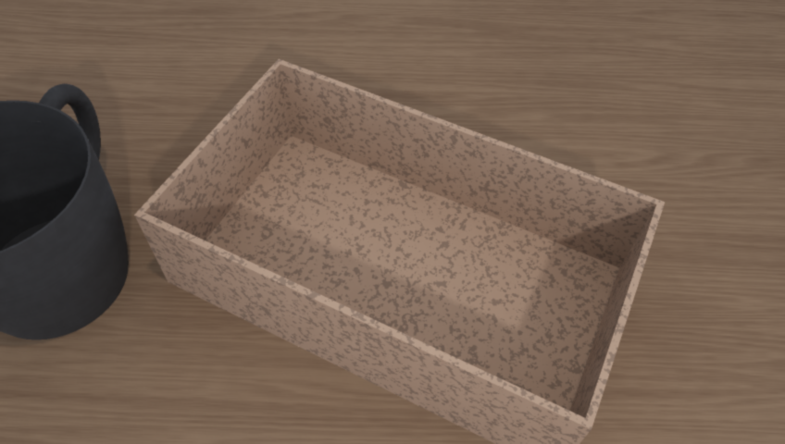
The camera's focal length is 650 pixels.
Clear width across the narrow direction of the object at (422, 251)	11 cm
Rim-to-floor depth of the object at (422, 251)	6 cm
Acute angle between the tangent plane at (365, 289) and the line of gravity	90 deg
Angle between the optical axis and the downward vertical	36 deg
